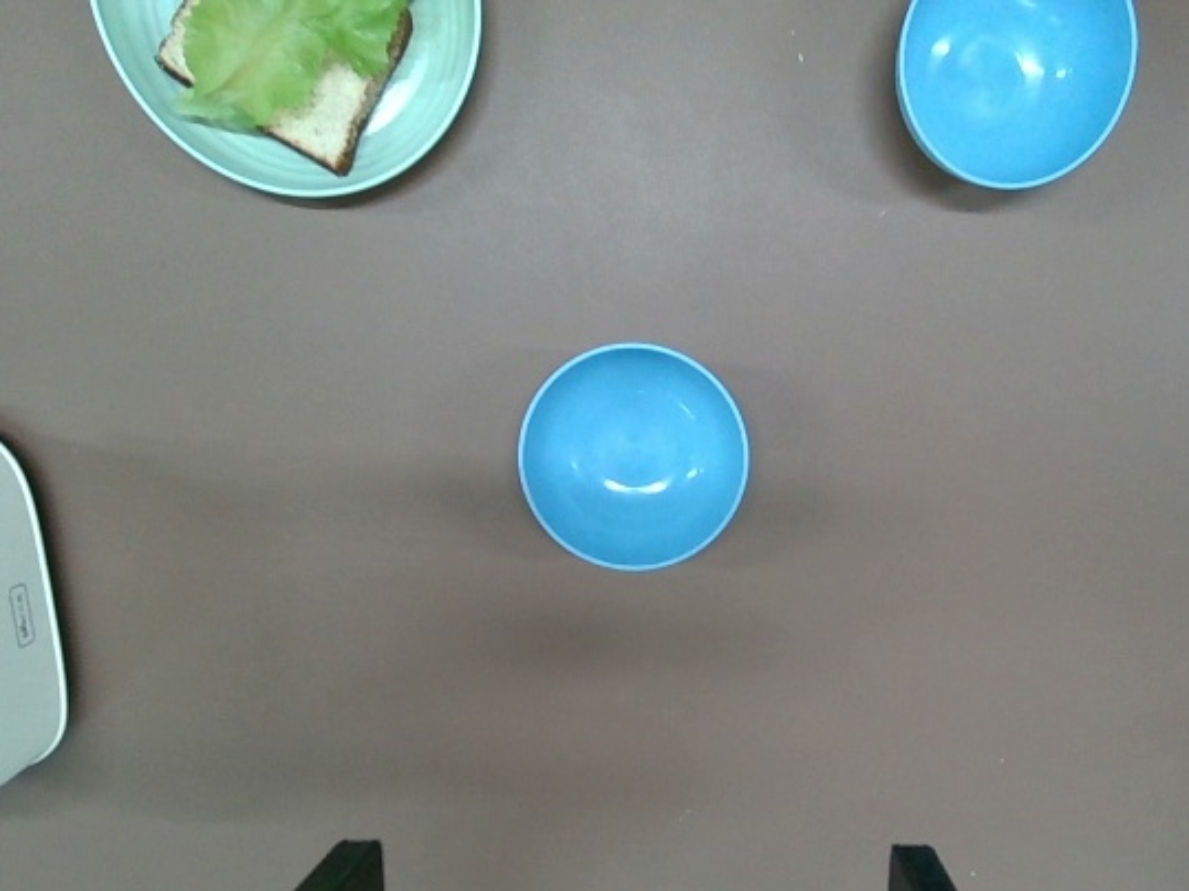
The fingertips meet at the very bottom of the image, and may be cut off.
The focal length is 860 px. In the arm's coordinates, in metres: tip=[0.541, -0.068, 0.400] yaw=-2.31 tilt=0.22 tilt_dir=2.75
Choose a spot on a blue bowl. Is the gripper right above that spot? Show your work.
Blue bowl: at (632, 453)
Where the gripper would land: (631, 461)
Gap right in the image ≈ 0.001 m
Gap up in the image ≈ 0.005 m
Image right, in the arm's axes = (cos(yaw), sin(yaw)) = (cos(-2.31), sin(-2.31)) = (-0.674, -0.739)
Image up, in the arm's axes = (-sin(yaw), cos(yaw)) = (0.739, -0.674)
Move = gap right × image right + gap up × image up = 0.001 × (-0.674, -0.739) + 0.005 × (0.739, -0.674) = (0.003, -0.004) m
Goal = tip + move = (0.541, -0.068) + (0.003, -0.004) = (0.544, -0.072) m
Distance to move = √(0.003² + (-0.004)²) = 0.005 m
Lined up (within 0.02 m)? 0.005 < 0.02, so yes
